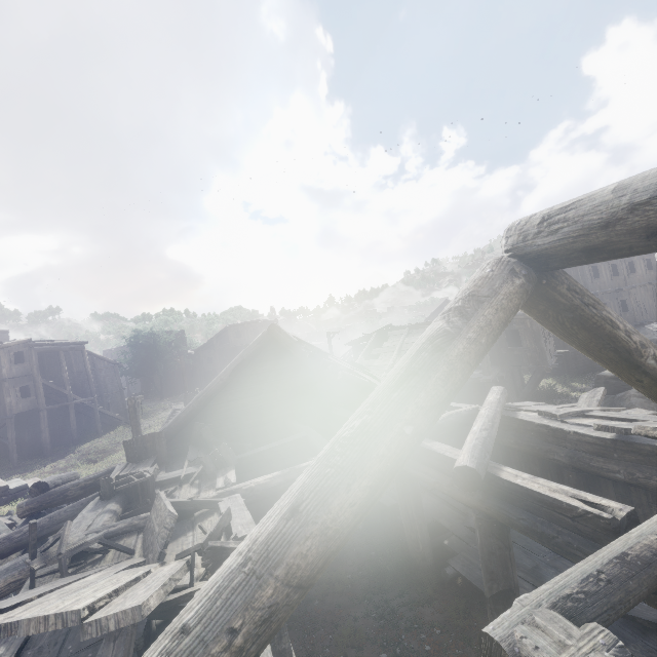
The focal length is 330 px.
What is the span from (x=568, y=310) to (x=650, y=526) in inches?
109

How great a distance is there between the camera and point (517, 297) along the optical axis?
231 centimetres

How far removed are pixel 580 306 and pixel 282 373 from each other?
9.52 metres

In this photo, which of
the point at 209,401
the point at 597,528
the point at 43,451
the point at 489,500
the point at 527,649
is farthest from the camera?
the point at 43,451

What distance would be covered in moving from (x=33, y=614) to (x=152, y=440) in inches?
289

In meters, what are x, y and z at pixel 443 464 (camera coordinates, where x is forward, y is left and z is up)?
(6.30, -2.22, -2.61)

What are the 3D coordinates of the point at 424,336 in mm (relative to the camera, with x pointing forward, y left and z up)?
(2307, -674, -54)

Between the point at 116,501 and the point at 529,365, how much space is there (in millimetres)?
18130

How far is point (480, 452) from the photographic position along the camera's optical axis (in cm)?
545

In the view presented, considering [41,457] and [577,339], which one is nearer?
[577,339]

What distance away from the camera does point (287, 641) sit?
239cm

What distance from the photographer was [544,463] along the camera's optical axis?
23.6ft

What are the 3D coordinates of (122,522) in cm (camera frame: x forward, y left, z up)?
(547, 343, -322)

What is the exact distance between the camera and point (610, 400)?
1573 centimetres

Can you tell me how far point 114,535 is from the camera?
209 inches

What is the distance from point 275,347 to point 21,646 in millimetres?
8436

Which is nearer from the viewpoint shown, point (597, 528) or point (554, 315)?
point (554, 315)

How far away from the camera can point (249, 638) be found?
1.56 metres

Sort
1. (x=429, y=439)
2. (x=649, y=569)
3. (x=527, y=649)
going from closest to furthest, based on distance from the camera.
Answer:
(x=527, y=649)
(x=649, y=569)
(x=429, y=439)

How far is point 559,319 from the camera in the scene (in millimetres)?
2701

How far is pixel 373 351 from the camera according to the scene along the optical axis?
2059 centimetres

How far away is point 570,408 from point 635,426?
13.2 feet

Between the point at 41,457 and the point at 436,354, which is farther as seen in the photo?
the point at 41,457
